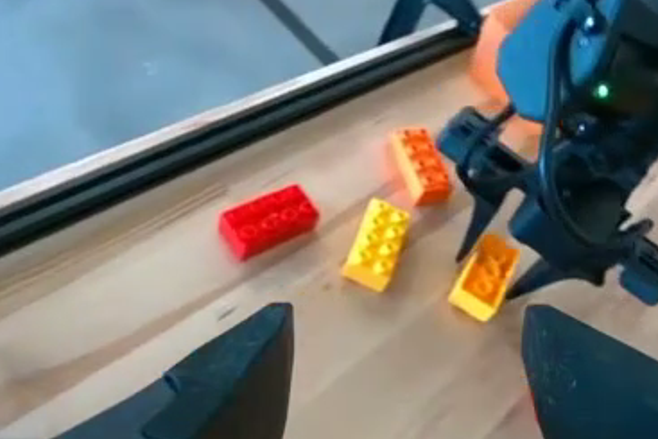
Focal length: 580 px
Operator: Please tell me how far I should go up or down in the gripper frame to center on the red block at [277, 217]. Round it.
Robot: down by 7 cm
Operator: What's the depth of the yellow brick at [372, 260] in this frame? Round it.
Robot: 41 cm
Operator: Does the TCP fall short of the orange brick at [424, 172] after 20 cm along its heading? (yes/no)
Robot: yes
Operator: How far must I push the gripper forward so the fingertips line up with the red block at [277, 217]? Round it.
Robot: 29 cm
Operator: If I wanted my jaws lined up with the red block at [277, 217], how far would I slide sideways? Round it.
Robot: left by 7 cm
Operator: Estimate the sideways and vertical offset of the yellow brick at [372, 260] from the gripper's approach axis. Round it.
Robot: left by 1 cm, down by 10 cm
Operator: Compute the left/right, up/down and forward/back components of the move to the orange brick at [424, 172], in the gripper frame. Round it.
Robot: right by 4 cm, down by 6 cm, forward by 36 cm
